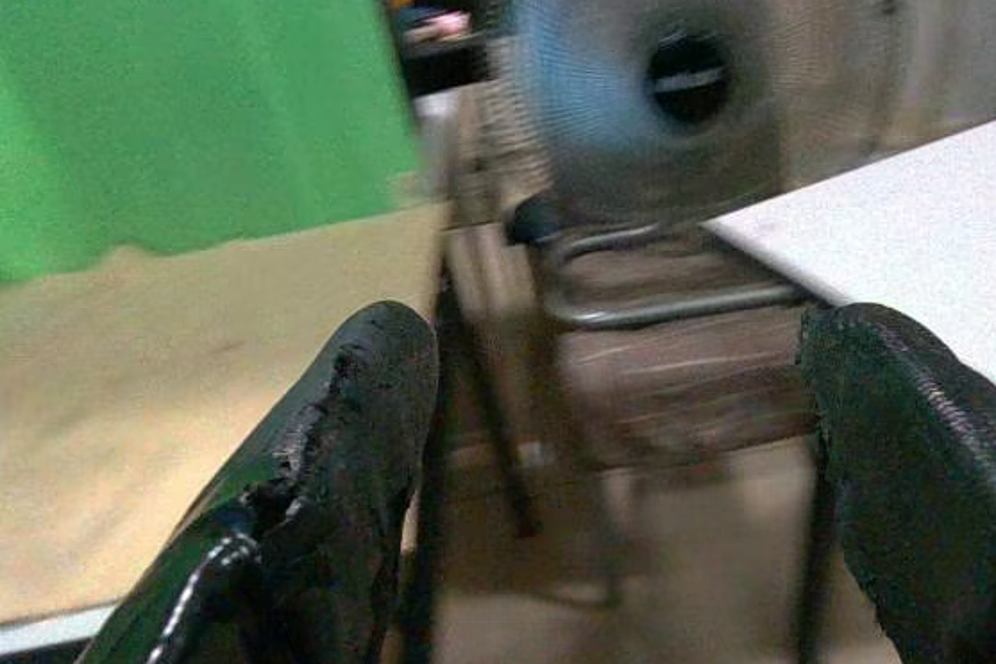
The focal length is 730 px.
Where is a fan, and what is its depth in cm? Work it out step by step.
Location: (637, 113)
Opposite edges: (487, 38), (893, 38)
Size in the image = 893 − 487 = 406 px
Actual size ≈ 46.8 cm
Depth = focal length × actual size ÷ size in the image = 730 × 46.8 ÷ 406 = 84.1 cm
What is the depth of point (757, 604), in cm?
89.7
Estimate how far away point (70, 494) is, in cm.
32.0
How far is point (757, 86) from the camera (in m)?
0.80
